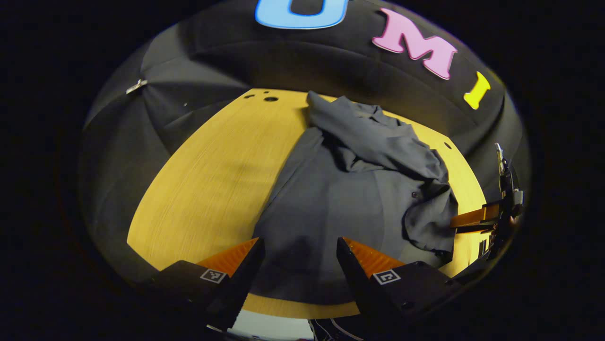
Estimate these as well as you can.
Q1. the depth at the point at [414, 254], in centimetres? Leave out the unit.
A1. 16.9

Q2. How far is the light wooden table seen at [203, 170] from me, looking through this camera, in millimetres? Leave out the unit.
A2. 255

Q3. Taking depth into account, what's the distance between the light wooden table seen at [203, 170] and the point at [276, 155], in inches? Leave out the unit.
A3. 6.1

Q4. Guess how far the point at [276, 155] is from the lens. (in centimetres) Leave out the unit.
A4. 30.1

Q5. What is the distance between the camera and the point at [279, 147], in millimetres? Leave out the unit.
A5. 318

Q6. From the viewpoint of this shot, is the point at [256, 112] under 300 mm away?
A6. no

